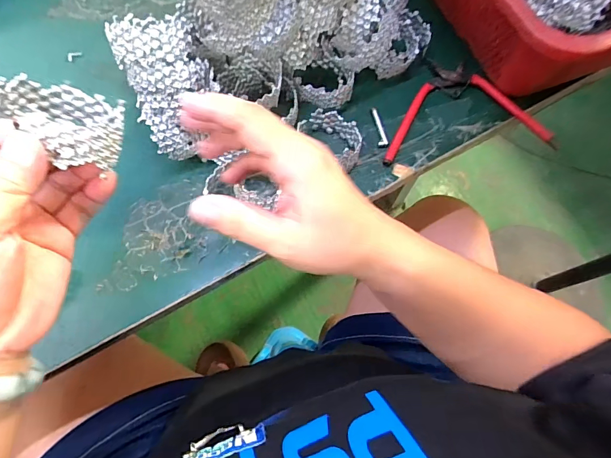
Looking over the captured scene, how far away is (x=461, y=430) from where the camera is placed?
19.8cm

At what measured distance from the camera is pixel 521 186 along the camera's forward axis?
1.099 metres

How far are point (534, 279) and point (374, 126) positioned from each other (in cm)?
84.5

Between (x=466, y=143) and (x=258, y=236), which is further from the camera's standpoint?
(x=466, y=143)

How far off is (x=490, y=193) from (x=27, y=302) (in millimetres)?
1171

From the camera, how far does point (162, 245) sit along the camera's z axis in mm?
328

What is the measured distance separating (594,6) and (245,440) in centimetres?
39.9

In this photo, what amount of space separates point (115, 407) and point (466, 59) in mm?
513

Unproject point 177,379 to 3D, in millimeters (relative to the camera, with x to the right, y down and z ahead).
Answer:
(-151, 177, 457)

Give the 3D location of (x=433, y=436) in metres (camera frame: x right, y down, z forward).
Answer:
(0.064, 0.104, 0.195)

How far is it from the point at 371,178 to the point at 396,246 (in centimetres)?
14.5

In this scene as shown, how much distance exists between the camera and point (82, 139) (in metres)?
0.190

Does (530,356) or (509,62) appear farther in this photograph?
(509,62)

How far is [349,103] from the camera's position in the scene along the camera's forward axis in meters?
0.387

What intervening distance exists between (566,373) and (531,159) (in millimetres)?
1009

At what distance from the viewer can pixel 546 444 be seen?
0.186m

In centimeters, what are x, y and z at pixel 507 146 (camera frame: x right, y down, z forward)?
(57.6, -23.5, 110.8)

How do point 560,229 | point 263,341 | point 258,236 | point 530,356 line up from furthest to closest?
point 560,229
point 263,341
point 530,356
point 258,236

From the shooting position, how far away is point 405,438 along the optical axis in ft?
0.615

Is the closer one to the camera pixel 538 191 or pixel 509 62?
pixel 509 62

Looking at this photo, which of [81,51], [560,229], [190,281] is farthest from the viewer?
[560,229]

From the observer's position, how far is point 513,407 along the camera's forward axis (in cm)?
21.5

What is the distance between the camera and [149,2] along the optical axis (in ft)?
1.397
